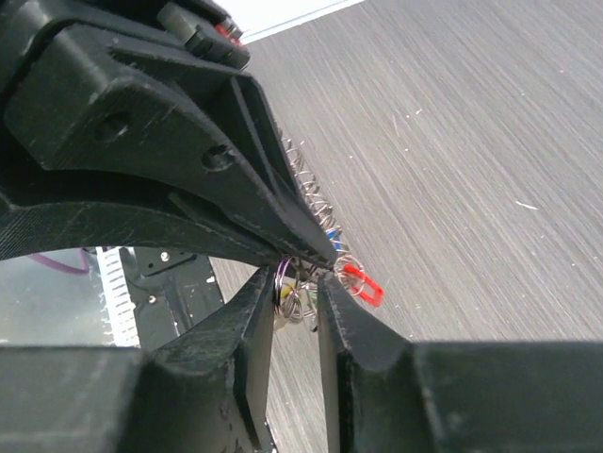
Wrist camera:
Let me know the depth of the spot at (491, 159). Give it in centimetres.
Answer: 51.9 cm or so.
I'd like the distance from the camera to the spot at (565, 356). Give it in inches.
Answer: That's 1.3 in.
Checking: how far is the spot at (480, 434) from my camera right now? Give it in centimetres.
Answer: Approximately 2.9 cm.
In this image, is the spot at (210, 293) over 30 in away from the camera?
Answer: No.
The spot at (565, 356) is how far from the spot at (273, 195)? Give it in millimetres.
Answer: Approximately 114 mm.
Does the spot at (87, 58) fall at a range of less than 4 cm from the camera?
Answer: No.
